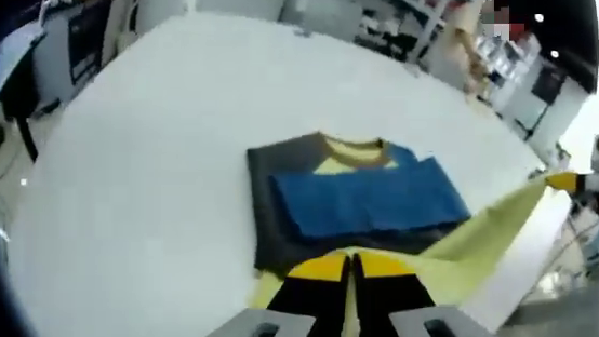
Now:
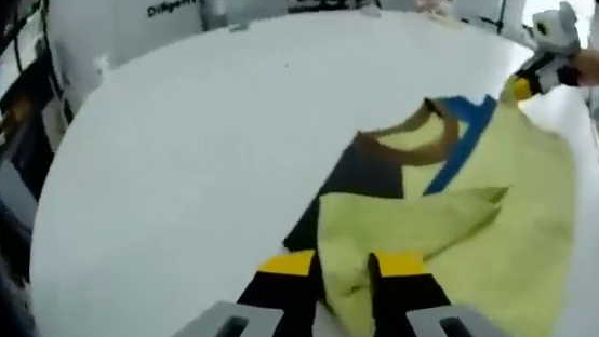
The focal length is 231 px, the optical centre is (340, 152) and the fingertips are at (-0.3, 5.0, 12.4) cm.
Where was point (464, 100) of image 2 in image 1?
[410, 153]
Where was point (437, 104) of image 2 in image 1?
[384, 144]
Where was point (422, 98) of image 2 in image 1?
[381, 139]
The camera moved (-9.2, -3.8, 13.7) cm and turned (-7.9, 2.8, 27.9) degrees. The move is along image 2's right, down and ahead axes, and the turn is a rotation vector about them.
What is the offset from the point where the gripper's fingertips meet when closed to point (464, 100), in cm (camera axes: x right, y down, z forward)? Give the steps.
Same point in image 1: (410, 153)
Lens distortion: too large to triangulate
Estimated depth ≈ 28.2 cm
Right of the camera ≈ 17.2 cm
Down from the camera ≈ -7.2 cm
Offset = (right, down, depth) - fingertips = (17.2, -7.2, 28.2) - (-0.3, 5.0, 12.4) = (17.5, -12.2, 15.8) cm
Would the fingertips close on that exact spot? no
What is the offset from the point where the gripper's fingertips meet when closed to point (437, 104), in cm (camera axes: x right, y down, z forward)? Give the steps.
Same point in image 1: (384, 144)
Lens distortion: too large to triangulate
Estimated depth ≈ 27.2 cm
Right of the camera ≈ 12.3 cm
Down from the camera ≈ -6.2 cm
Offset = (right, down, depth) - fingertips = (12.3, -6.2, 27.2) - (-0.3, 5.0, 12.4) = (12.6, -11.2, 14.8) cm
Would the fingertips close on that exact spot? no
